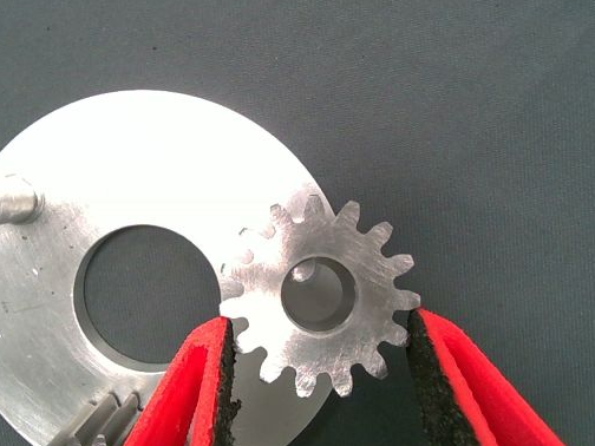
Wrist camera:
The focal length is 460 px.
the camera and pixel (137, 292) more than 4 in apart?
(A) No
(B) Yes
B
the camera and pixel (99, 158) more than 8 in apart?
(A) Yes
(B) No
B
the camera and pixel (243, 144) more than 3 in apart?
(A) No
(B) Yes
B
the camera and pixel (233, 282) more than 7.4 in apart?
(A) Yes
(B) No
B
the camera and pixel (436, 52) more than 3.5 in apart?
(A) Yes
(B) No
A
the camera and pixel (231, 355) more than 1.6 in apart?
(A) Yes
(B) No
A
